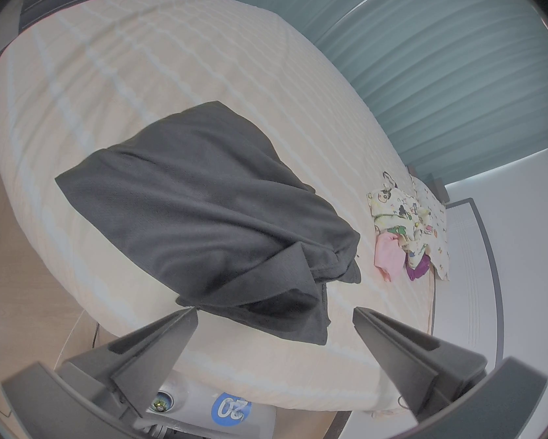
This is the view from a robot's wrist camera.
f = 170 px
Prompt: Which one is more in the foreground, point (130, 244) or point (302, 229)?
A: point (302, 229)
B: point (130, 244)
Response: B

Prompt: If you measured straight from point (285, 368) to point (130, 244) with a ruler, what would you get?
A: 5.0 in
B: 8.5 in
Response: B

Prompt: Is point (285, 368) less than 10 in away from where the picture was taken?
A: No
B: Yes
Response: B

Prompt: How far do you reckon point (302, 229) is from point (411, 336)?
A: 6.8 in
B: 3.3 in
Response: A

Prompt: what is distance of point (411, 336) to the camera
A: 0.4 in
B: 1.8 in
C: 3.9 in
D: 0.8 in
Response: B

Prompt: Please compute the straight-line distance between point (328, 246) and point (315, 128).
A: 3.8 in
B: 10.8 in
C: 2.2 in
D: 6.4 in
Response: B

Prompt: I'd like the distance from the camera to point (315, 128).
A: 14.1 in
B: 23.3 in
C: 8.6 in
D: 5.2 in
Response: A

